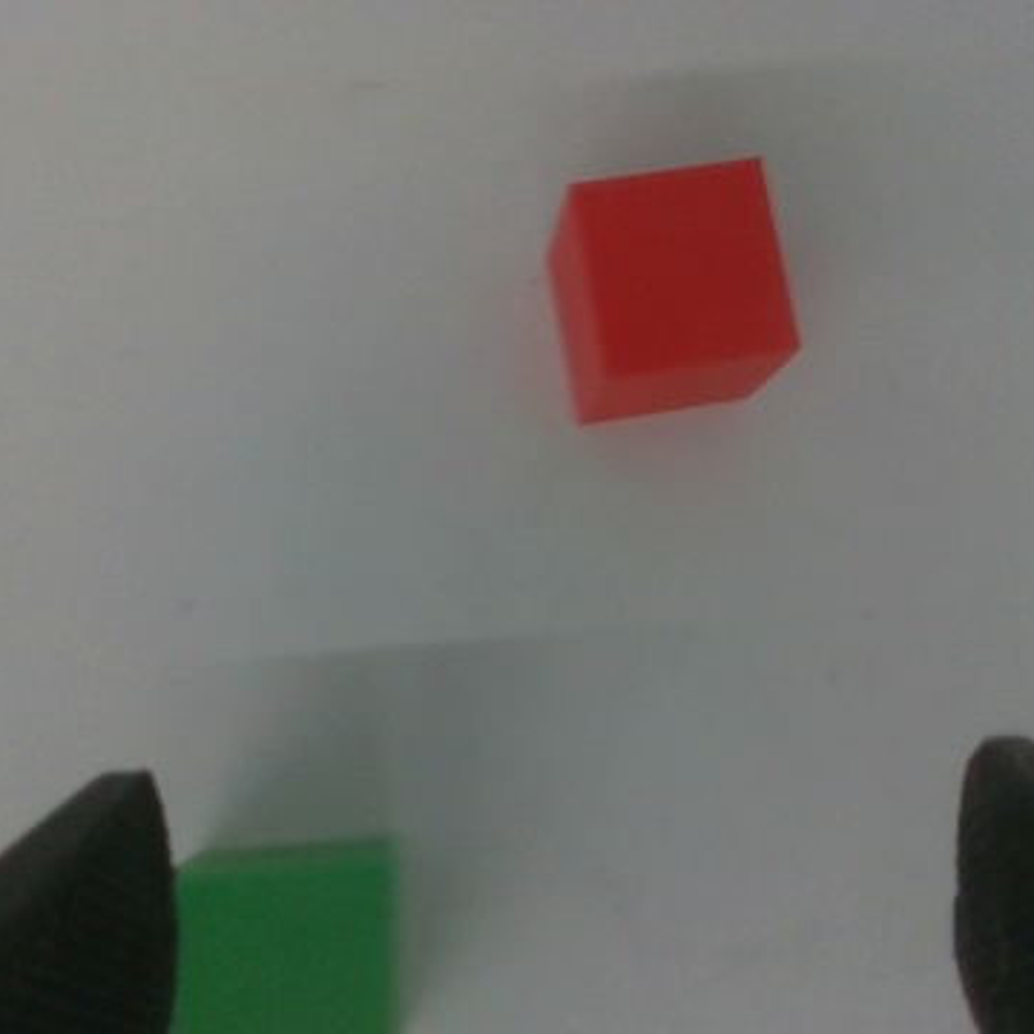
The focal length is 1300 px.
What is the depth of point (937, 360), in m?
0.363
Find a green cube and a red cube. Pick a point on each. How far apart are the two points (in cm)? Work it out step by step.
Green cube: pixel (285, 926), depth ≈ 27.6 cm
Red cube: pixel (679, 288), depth ≈ 30.8 cm
Gap across the image ≈ 16.6 cm
Depth gap = 30.8 − 27.6 = 3.2 cm
Straight-line distance = √(gap across the image² + depth gap²) = √(16.6² + 3.2²) = 16.9 cm
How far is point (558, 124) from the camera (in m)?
0.365
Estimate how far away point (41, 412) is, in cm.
33.9
